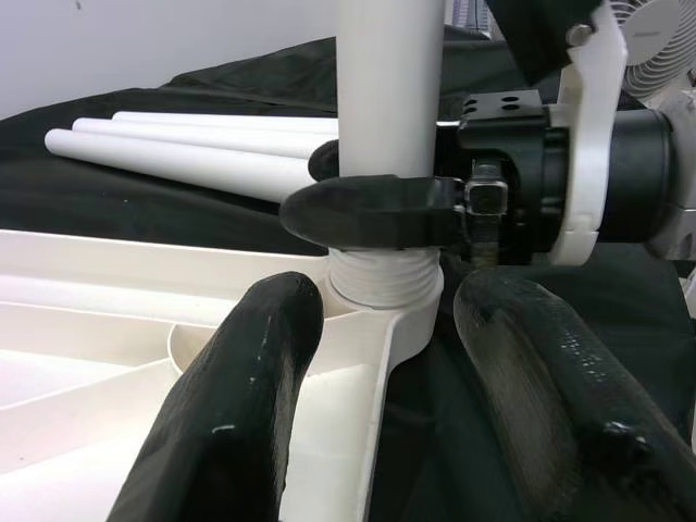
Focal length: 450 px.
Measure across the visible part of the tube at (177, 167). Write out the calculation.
True size ≈ 2.7 cm
Edge pixels: (176, 180), (181, 145)
Apparent size = √((181 - 176)² + (180 - 145)²) = 35 px
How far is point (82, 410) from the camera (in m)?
0.169
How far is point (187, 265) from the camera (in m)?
0.220
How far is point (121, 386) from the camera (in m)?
0.173
